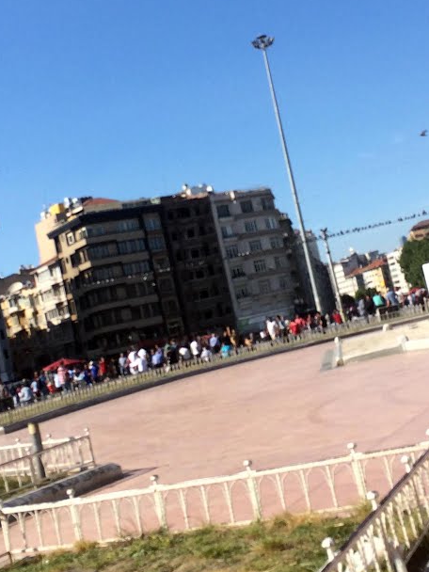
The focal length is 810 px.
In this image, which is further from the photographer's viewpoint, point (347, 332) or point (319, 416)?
point (347, 332)

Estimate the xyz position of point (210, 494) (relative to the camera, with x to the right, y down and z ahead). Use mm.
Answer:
(-40, 2231, 8941)

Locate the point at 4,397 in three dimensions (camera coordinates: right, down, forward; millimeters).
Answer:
(-9748, 5134, 38602)

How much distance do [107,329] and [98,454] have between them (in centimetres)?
6439

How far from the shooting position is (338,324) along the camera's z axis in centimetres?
3925

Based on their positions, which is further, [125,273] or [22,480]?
[125,273]

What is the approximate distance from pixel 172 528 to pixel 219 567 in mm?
1892

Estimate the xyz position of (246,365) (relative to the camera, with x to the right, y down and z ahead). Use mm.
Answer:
(1253, 3019, 31315)

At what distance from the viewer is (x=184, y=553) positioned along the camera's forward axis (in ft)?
22.0

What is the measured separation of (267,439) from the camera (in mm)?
11564

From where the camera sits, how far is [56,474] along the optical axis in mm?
12511

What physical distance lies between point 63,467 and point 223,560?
22.4 ft

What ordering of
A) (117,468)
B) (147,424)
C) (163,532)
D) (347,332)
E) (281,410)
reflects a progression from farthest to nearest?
(347,332), (147,424), (281,410), (117,468), (163,532)

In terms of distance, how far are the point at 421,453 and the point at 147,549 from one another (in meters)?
2.53

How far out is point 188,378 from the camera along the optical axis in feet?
104

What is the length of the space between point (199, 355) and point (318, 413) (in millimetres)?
26253

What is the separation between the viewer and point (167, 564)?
6.51 meters

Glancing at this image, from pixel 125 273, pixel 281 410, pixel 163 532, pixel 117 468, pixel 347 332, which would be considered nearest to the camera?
pixel 163 532

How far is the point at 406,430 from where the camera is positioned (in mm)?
9721

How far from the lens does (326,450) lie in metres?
9.77

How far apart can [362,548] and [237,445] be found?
23.2 feet

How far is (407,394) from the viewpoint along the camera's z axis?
12.6 metres

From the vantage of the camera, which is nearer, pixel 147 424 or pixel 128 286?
pixel 147 424
